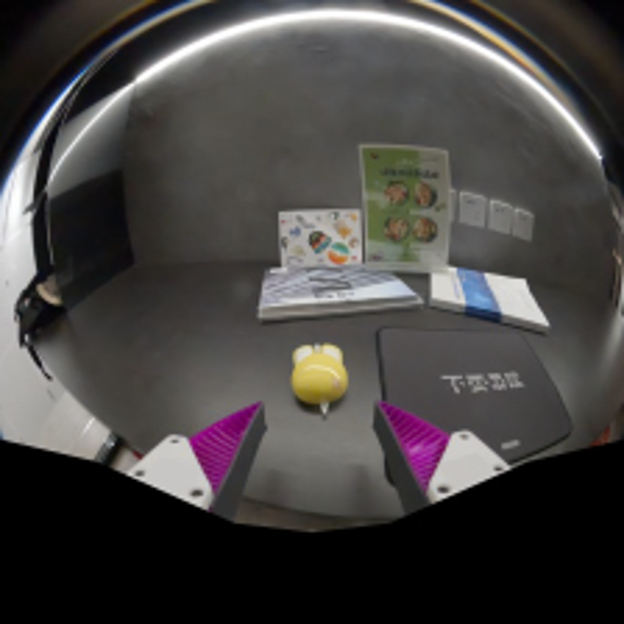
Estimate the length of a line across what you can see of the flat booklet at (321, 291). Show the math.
Real size ≈ 30.7 cm
Opposite edges: (259, 294), (410, 289)
Size in the image = √((410 − 259)² + (294 − 289)²) = 151 px
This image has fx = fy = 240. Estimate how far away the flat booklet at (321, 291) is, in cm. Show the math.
Distance from the camera = focal length × real size / size in the image = 240 × 30.7 / 151 = 48.8 cm
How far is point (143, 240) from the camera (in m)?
0.761
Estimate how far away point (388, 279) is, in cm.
52.8
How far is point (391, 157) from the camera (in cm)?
45.2
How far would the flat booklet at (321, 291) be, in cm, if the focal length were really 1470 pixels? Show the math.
Distance from the camera = focal length × real size / size in the image = 1470 × 30.7 / 151 = 298.9 cm
